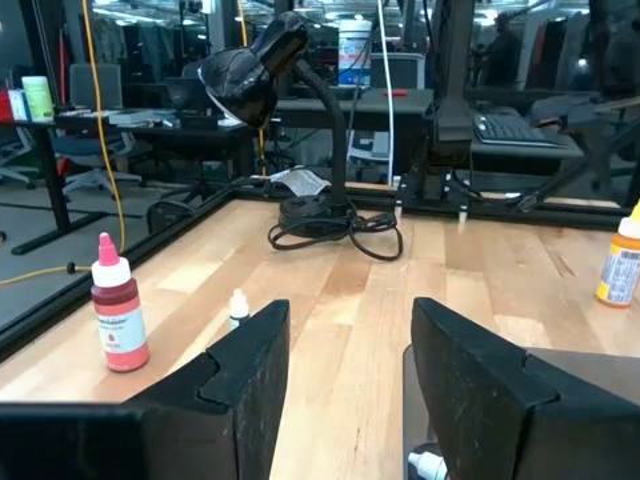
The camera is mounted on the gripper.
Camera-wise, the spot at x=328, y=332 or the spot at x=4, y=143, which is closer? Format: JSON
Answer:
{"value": "spot at x=328, y=332"}
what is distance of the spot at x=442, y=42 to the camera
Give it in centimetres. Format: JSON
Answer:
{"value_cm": 64.8}
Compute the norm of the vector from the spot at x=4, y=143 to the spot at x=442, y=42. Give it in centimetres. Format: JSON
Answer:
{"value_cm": 421.5}
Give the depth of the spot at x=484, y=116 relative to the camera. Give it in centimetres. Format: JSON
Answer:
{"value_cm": 127.0}
